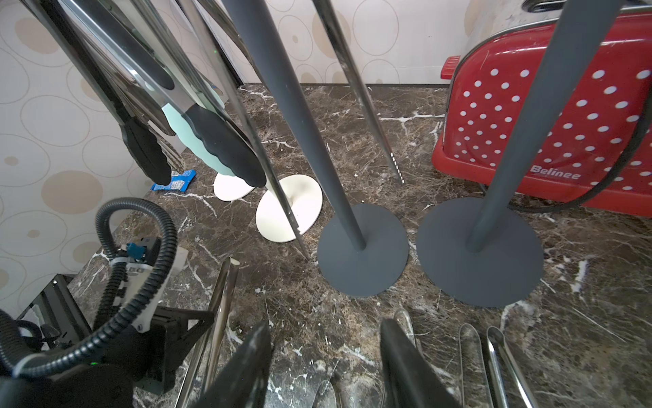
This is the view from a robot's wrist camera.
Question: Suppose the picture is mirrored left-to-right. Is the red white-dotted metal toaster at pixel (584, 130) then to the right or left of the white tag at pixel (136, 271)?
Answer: Left

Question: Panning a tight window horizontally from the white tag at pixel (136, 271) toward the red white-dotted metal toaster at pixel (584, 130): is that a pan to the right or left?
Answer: Right

